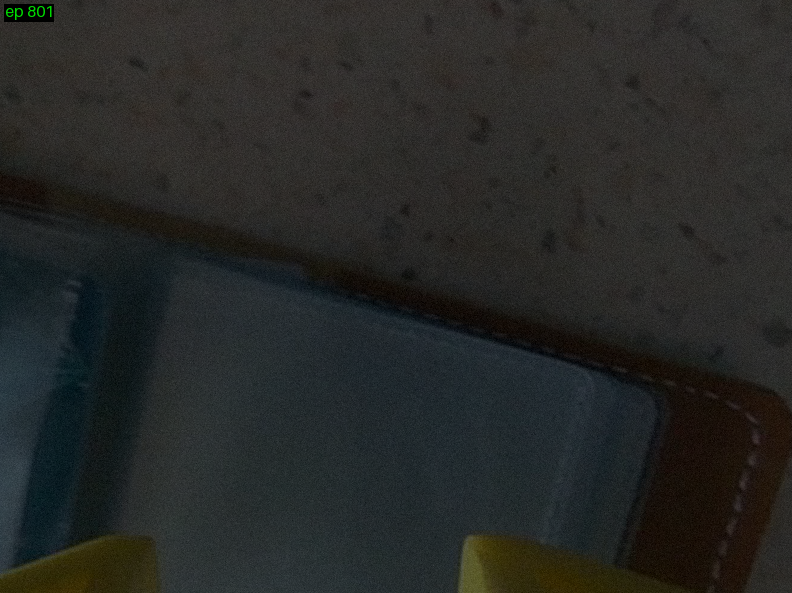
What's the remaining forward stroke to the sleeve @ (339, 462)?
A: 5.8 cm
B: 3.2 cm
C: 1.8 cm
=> B
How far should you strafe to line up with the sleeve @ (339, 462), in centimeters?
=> 0.5 cm to the right
